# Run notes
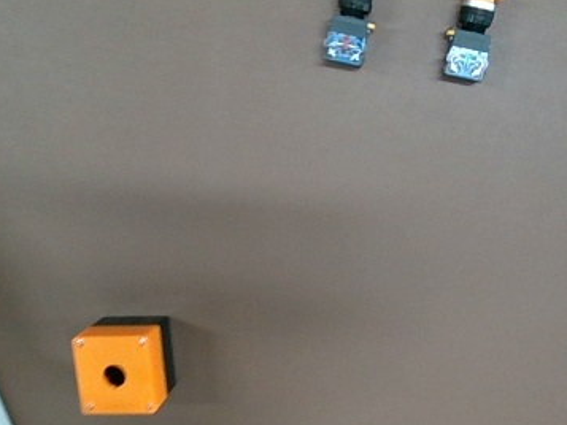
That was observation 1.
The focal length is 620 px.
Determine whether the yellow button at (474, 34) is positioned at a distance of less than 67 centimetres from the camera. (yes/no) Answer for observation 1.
yes
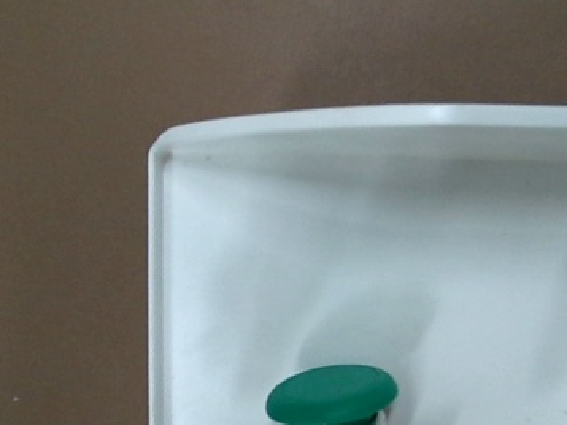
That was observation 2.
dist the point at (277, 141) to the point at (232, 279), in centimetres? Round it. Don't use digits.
five centimetres
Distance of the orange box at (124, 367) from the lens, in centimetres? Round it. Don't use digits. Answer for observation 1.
fifty-eight centimetres
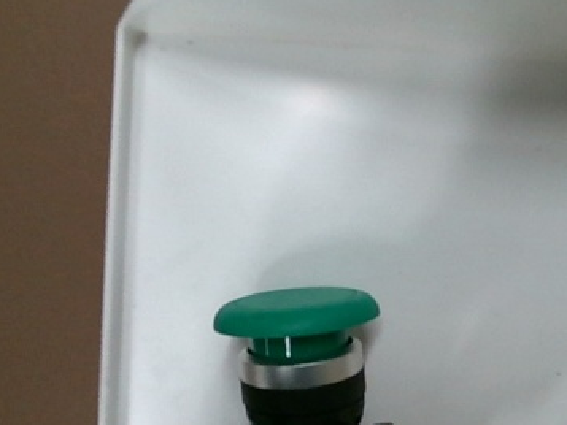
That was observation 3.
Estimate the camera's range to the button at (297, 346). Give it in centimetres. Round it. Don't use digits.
thirteen centimetres
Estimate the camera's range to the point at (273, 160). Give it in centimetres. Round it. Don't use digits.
sixteen centimetres
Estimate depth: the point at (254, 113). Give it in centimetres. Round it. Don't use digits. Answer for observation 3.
sixteen centimetres
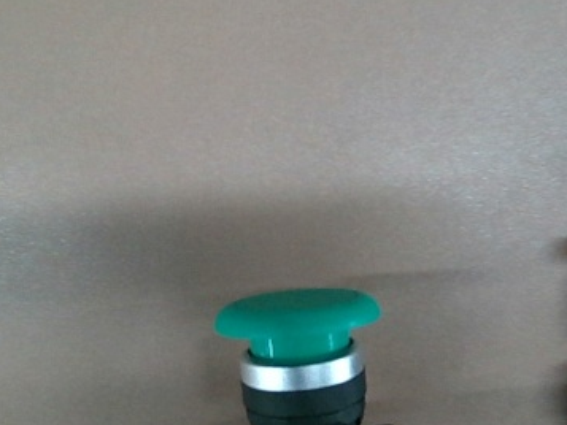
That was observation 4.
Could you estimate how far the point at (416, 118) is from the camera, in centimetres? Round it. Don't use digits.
eighteen centimetres
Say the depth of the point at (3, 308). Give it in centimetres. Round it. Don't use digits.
nineteen centimetres
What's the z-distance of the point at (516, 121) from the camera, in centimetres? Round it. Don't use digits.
seventeen centimetres
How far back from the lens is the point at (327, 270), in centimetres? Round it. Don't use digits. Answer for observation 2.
nineteen centimetres
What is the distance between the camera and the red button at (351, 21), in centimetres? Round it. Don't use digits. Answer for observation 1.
fifty-four centimetres
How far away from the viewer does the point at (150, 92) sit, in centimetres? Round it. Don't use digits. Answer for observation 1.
sixty-one centimetres
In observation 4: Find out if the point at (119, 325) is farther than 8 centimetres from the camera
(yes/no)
yes
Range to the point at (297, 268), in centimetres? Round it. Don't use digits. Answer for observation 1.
sixty-one centimetres
